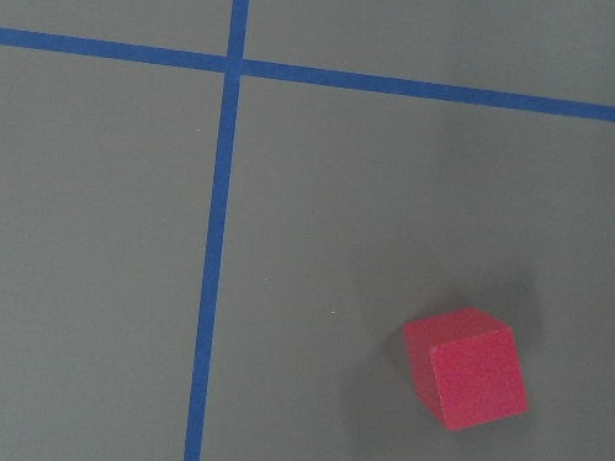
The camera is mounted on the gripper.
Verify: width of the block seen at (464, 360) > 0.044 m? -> Yep.
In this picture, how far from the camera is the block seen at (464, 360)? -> 31.6 cm.
